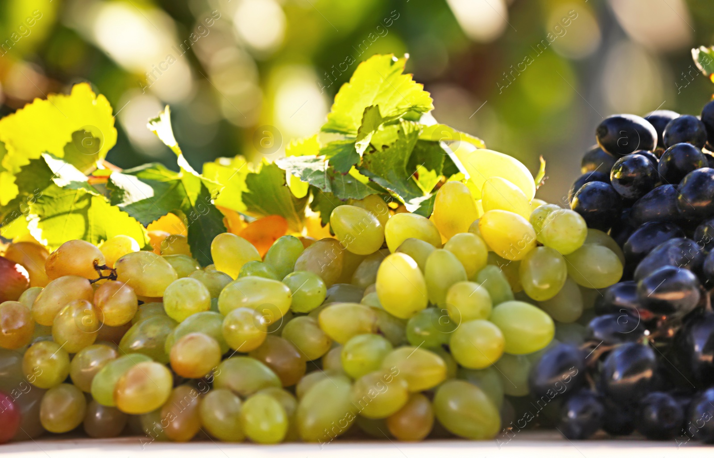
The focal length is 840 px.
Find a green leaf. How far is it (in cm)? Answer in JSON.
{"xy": [376, 91], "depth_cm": 39.5}
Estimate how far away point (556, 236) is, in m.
0.313
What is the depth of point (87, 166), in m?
0.420
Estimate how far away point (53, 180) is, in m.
0.391
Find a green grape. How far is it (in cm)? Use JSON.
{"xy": [256, 296], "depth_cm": 31.0}
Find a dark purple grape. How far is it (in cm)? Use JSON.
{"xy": [628, 372], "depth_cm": 27.9}
